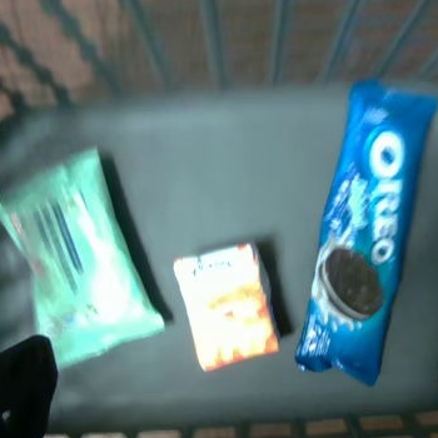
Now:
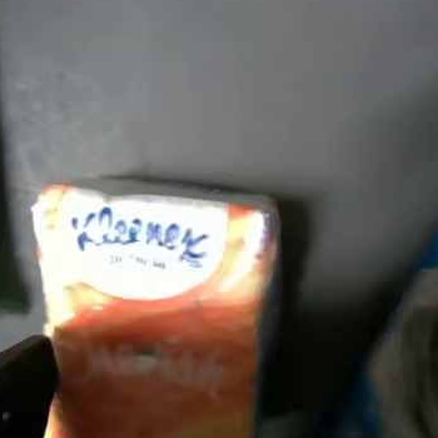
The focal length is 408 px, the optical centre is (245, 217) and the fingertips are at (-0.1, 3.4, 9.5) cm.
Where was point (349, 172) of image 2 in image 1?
[281, 223]
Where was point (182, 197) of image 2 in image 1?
[220, 251]
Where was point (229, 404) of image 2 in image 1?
[261, 316]
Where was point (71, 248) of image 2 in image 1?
[191, 281]
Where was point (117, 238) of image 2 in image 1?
[205, 268]
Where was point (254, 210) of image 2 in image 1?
[246, 245]
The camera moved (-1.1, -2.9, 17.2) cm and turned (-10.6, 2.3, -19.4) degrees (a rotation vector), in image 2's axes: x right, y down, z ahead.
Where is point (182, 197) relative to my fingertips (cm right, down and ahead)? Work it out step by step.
Same point in image 1: (220, 251)
Lens distortion: small
Without the rotation = (220, 251) rotated by (10.6, -2.3, 19.4) degrees = (206, 164)
Shift in y = 164 - 197 = -33 px
Pixels from centre = 164 - 217 = -53 px
Depth = (focal length * move down - pixels from centre * move ahead) / shift = (408 * (-2.9) - (-53) * 17.2) / (-33) = (-1183.2 - (-911.6)) / (-33) = -271.6 / (-33) = 8.2 cm
Right of the camera = (x - centre x) * depth / focal length = (182 - 245) * 8.2 / 408 = -1.3 cm
Down from the camera = (y - centre y) * depth / focal length = (197 - 217) * 8.2 / 408 = -0.4 cm
Offset = (right, down, depth) - fingertips = (-1.3, -0.4, 8.2) - (-0.1, 3.4, 9.5) = (-1.2, -3.8, -1.3) cm
Between the fingers? no
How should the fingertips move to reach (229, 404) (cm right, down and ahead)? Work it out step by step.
Same point in image 1: (261, 316)
Lens distortion: small
Without the rotation = (261, 316) rotated by (10.6, -2.3, 19.4) degrees = (224, 237)
Shift in y = 237 - 404 = -167 px
Pixels from centre = 237 - 217 = 20 px
Depth = (focal length * move down - pixels from centre * move ahead) / shift = (408 * (-2.9) - 20 * 17.2) / (-167) = (-1183.2 - 344) / (-167) = -1527.2 / (-167) = 9.1 cm
Right of the camera = (x - centre x) * depth / focal length = (229 - 245) * 9.1 / 408 = -0.4 cm
Down from the camera = (y - centre y) * depth / focal length = (404 - 217) * 9.1 / 408 = 4.2 cm
Offset = (right, down, depth) - fingertips = (-0.4, 4.2, 9.1) - (-0.1, 3.4, 9.5) = (-0.3, 0.8, -0.4) cm
Between the fingers? yes
